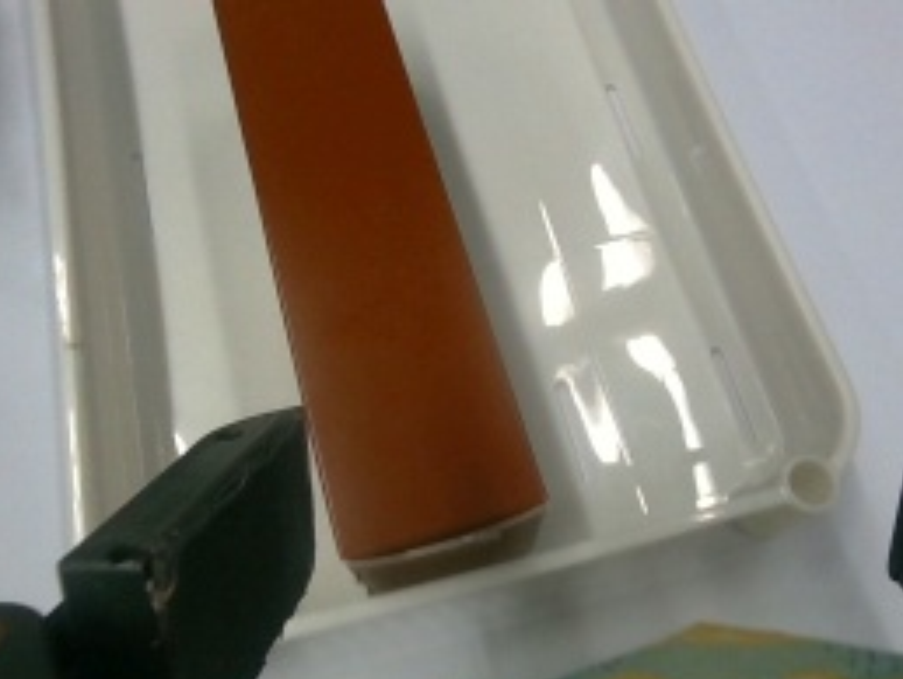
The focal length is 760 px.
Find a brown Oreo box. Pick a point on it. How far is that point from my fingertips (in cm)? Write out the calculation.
Where the fingertips would meet: at (587, 463), depth ≈ 11.2 cm
Brown Oreo box: at (428, 467), depth ≈ 17.3 cm
Ahead = object depth - fingertip depth = 17.3 - 11.2 = 6.1 cm
Right of the fingertips ≈ -3.1 cm
Down from the fingertips ≈ 0.4 cm
Distance = sqrt(ahead^2 + right^2 + down^2) = sqrt(6.1^2 + (-3.1)^2 + 0.4^2) = 6.9 cm
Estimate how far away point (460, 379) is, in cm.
18.0
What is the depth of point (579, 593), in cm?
22.8
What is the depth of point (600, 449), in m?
0.239
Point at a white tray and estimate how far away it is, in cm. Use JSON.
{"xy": [680, 383], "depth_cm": 25.0}
